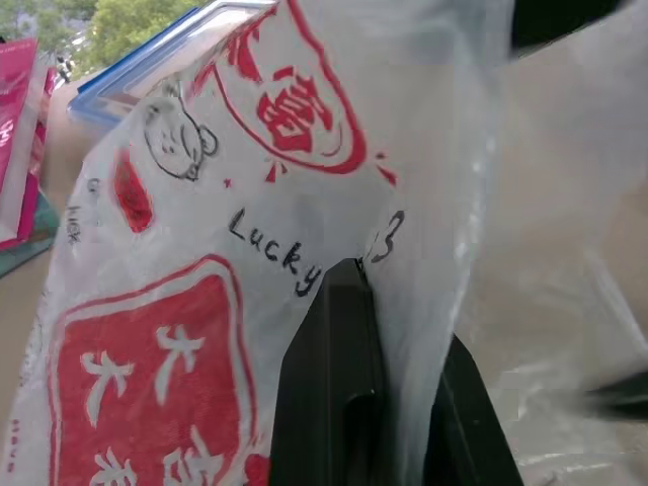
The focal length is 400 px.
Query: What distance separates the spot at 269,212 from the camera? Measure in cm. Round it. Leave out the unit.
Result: 11
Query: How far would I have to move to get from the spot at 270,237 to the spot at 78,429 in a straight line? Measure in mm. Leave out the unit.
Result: 95
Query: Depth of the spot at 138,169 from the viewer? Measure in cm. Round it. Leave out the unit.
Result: 14
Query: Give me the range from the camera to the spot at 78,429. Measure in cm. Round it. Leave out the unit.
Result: 13
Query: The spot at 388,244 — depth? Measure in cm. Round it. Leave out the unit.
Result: 8
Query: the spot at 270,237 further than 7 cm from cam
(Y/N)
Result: Y
